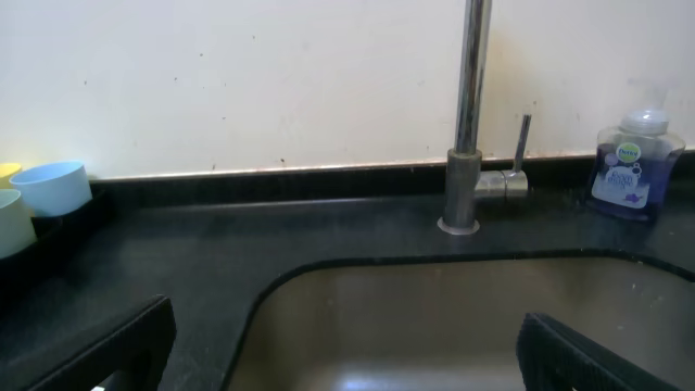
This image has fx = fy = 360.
From the viewpoint of this shot, is pixel (299, 347) under 0.21 m away?
[A] No
[B] Yes
Answer:
A
In this image, is pixel (401, 294) over 0.2 m away from the camera?
[A] No
[B] Yes
Answer:
B
When you look at this photo, can you tell me which of the two, pixel (406, 222) or pixel (289, 312), is positioned farther away from the camera that took it?
[A] pixel (289, 312)
[B] pixel (406, 222)
Answer:
B
What's the straight distance from pixel (289, 312) over to pixel (348, 49)?
[A] 0.856 m
[B] 0.535 m
[C] 0.209 m
[D] 0.335 m
Answer:
D
Depth of pixel (181, 16) from the viewer?
[A] 0.251 m
[B] 0.450 m
Answer:
B
Would you say pixel (348, 49) or pixel (637, 343) is farther from the camera?
[A] pixel (348, 49)
[B] pixel (637, 343)
Answer:
A
